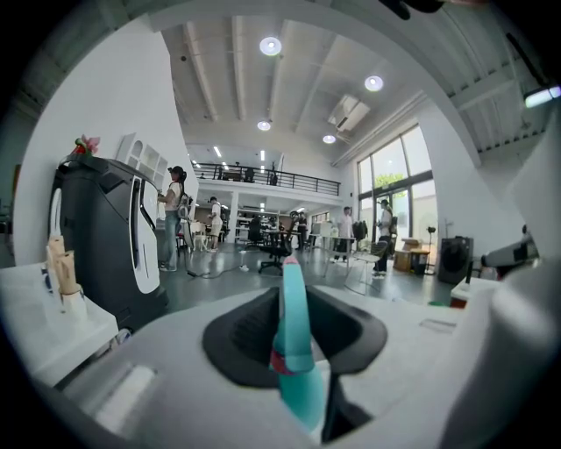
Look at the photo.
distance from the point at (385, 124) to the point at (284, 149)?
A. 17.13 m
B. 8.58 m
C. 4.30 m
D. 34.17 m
C. 4.30 m
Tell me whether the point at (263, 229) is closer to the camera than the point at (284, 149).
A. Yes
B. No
A. Yes
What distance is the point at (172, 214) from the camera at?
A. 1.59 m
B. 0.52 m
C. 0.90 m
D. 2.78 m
A. 1.59 m
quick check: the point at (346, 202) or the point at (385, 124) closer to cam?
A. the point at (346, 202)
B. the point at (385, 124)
B. the point at (385, 124)
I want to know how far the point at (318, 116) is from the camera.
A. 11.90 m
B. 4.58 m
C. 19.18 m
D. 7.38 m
B. 4.58 m
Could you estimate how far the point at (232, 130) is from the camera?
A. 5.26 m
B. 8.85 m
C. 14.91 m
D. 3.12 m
A. 5.26 m
